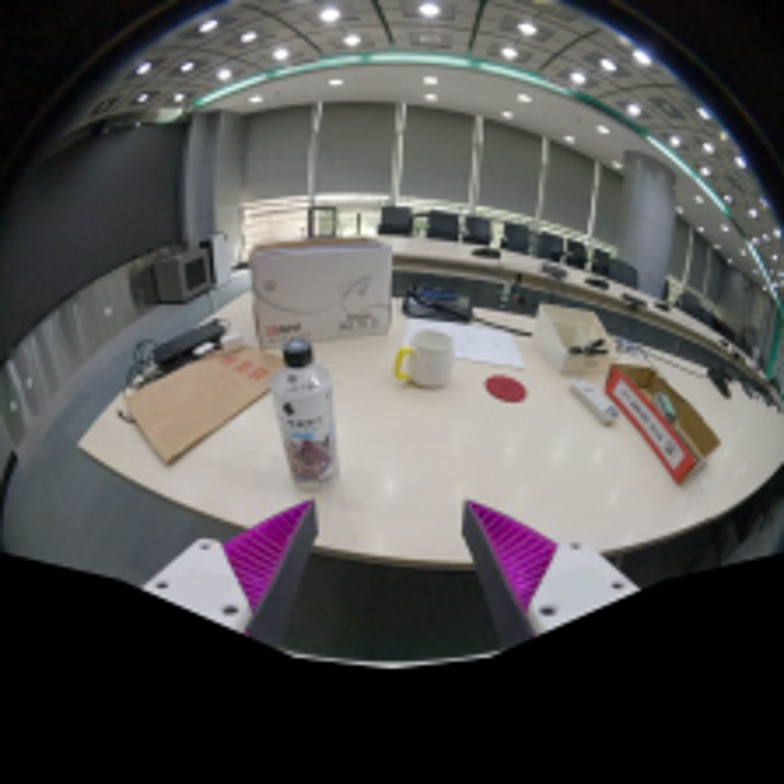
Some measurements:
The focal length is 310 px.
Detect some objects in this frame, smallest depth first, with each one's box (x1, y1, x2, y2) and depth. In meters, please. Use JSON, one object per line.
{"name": "clear plastic bottle", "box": [273, 340, 336, 490], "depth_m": 0.286}
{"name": "brown paper envelope", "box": [130, 346, 284, 466], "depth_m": 0.479}
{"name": "white mug", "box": [396, 329, 455, 388], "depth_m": 0.532}
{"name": "white power strip", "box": [570, 378, 620, 424], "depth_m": 0.533}
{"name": "red round coaster", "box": [486, 374, 528, 402], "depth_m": 0.599}
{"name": "white cardboard box", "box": [248, 238, 392, 346], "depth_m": 0.624}
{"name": "beige open box", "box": [532, 304, 616, 374], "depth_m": 0.702}
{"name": "white paper sheet", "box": [402, 318, 525, 371], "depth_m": 0.753}
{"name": "black office chair", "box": [609, 259, 637, 290], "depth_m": 2.605}
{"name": "black office chair", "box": [378, 206, 413, 238], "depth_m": 4.093}
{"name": "black office chair", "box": [427, 210, 458, 242], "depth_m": 4.296}
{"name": "black office chair", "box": [462, 217, 490, 245], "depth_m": 4.413}
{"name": "black office chair", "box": [500, 224, 528, 256], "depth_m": 4.431}
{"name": "black office chair", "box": [536, 231, 564, 262], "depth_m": 4.477}
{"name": "black office chair", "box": [567, 242, 588, 270], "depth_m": 4.606}
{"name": "black office chair", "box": [592, 248, 609, 276], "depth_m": 4.650}

